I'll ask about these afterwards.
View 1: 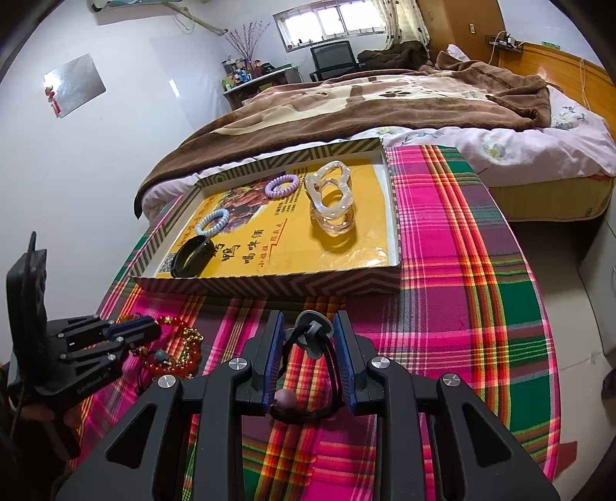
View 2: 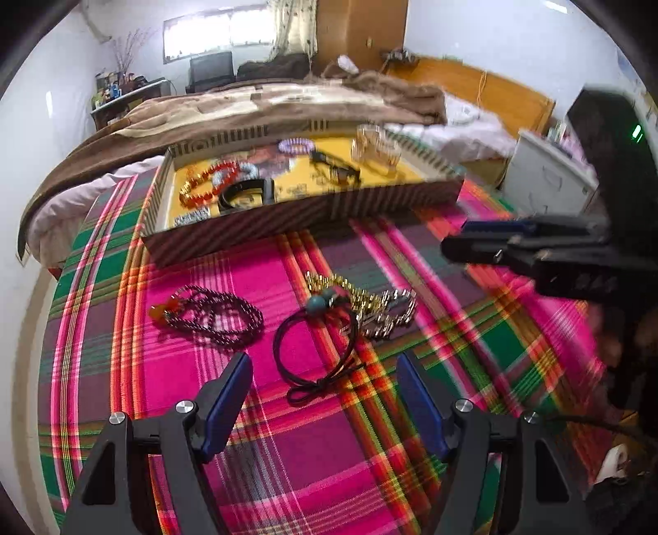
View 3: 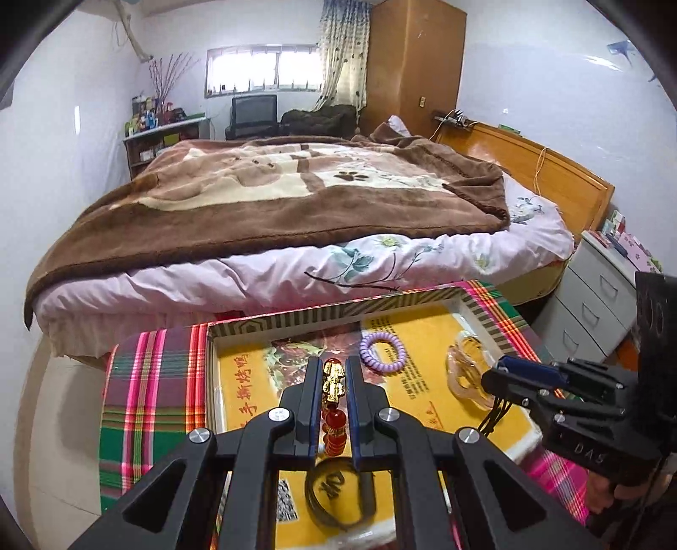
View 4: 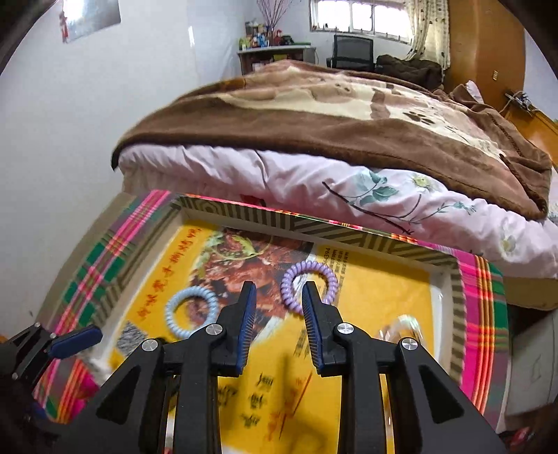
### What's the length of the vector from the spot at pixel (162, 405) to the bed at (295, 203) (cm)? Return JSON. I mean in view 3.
{"result_cm": 58.2}

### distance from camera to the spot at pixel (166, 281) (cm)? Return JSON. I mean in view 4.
{"result_cm": 20.6}

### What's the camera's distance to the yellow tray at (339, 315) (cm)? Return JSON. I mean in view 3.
{"result_cm": 29.3}

